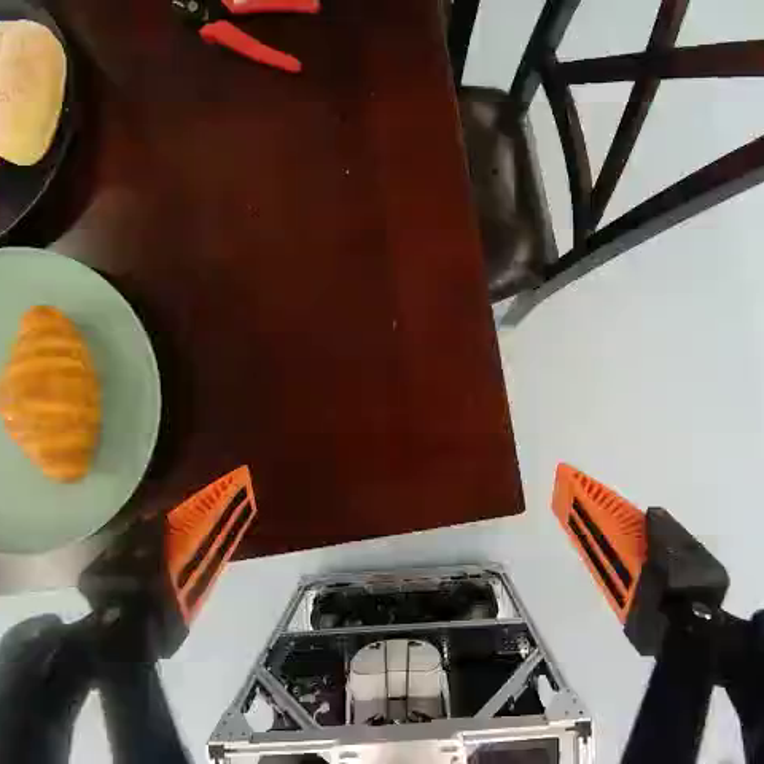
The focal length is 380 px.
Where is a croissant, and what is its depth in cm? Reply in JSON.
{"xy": [48, 389], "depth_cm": 28.0}
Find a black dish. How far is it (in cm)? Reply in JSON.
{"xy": [16, 190], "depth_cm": 31.4}
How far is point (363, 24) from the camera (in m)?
0.313
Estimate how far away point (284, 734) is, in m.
0.536
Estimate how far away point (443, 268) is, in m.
0.316
